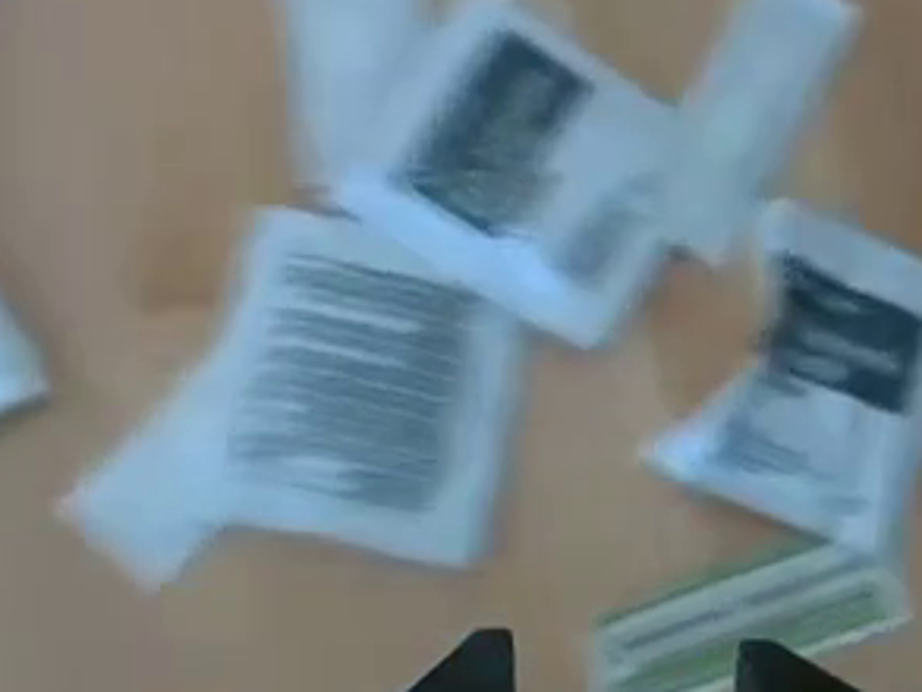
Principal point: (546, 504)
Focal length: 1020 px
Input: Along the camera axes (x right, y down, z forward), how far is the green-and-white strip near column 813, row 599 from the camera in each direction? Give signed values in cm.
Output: (4.9, 1.8, 18.8)
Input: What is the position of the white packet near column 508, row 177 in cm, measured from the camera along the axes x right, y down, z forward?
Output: (-0.7, -5.9, 18.5)
